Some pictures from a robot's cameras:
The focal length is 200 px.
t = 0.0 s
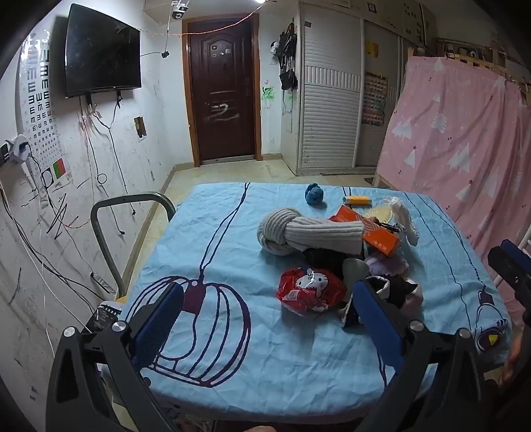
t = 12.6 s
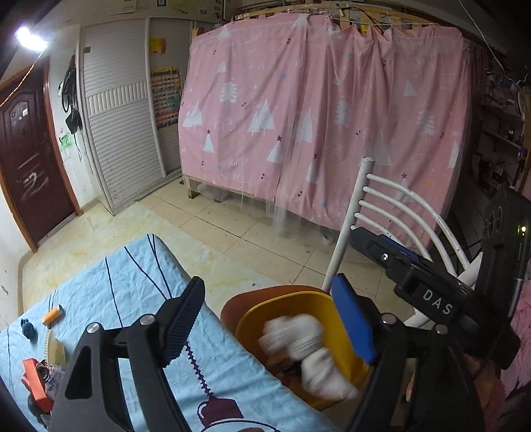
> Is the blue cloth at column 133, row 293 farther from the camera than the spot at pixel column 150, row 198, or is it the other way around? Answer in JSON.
{"estimate": "spot at pixel column 150, row 198"}
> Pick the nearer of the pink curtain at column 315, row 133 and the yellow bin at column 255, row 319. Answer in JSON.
{"estimate": "yellow bin"}
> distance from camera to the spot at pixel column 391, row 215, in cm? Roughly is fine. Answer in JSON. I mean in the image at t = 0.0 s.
{"estimate_cm": 26}
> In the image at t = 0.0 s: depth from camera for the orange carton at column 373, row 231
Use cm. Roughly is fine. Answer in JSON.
{"estimate_cm": 22}
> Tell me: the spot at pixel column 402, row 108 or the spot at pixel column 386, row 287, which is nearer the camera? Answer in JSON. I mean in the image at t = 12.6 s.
{"estimate": "spot at pixel column 402, row 108"}
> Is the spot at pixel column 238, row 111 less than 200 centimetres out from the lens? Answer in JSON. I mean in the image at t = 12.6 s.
{"estimate": true}
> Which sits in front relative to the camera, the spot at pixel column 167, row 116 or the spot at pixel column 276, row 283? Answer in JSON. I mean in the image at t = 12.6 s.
{"estimate": "spot at pixel column 276, row 283"}
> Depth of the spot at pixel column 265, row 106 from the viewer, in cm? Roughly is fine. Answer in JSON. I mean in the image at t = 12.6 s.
{"estimate_cm": 114}
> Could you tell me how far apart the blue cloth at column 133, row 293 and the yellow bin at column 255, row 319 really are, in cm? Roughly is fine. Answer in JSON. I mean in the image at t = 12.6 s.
{"estimate_cm": 23}
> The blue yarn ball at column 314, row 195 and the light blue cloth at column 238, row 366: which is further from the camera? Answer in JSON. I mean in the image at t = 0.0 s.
{"estimate": "blue yarn ball"}
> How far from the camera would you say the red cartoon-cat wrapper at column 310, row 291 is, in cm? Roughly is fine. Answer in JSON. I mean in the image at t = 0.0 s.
{"estimate_cm": 19}
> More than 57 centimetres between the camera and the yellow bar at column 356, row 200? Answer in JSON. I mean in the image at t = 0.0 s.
{"estimate": false}
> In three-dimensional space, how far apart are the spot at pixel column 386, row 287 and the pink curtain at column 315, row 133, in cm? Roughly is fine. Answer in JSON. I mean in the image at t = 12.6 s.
{"estimate_cm": 104}
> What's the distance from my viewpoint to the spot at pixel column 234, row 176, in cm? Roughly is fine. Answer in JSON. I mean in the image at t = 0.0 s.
{"estimate_cm": 226}
